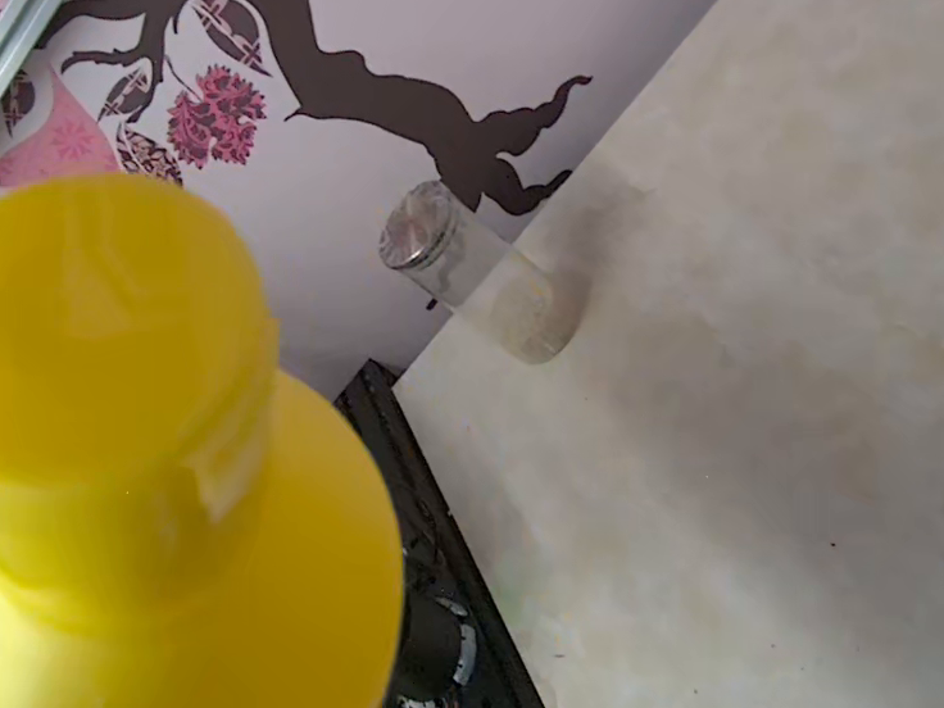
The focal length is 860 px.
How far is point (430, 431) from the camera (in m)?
0.754
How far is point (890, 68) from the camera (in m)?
0.570
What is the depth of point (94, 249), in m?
0.064
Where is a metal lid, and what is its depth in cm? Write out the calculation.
Pixel: (421, 225)
Opposite edges: (394, 270), (442, 185)
Apparent size = sqrt((442 - 394)^2 + (270 - 185)^2) = 98 px
Real size: about 6.8 cm
Depth = focal length * real size / apparent size = 860 * 6.8 / 98 = 59.7 cm
